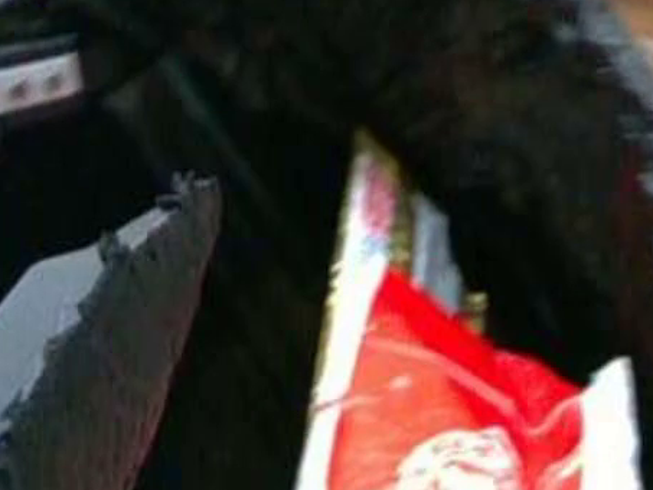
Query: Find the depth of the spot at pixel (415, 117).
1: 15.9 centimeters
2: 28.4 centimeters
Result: 2
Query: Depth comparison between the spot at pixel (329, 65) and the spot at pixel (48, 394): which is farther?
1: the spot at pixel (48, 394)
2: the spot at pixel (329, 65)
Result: 2
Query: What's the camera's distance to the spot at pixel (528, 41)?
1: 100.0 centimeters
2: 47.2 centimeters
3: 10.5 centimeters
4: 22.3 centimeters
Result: 4
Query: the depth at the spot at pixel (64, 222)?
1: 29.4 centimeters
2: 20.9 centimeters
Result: 1
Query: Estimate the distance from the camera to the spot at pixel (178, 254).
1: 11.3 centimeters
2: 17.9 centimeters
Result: 1
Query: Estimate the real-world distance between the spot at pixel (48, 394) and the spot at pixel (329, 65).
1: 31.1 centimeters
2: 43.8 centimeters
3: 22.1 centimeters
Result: 3
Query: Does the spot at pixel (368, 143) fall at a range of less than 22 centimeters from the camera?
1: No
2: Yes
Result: 1
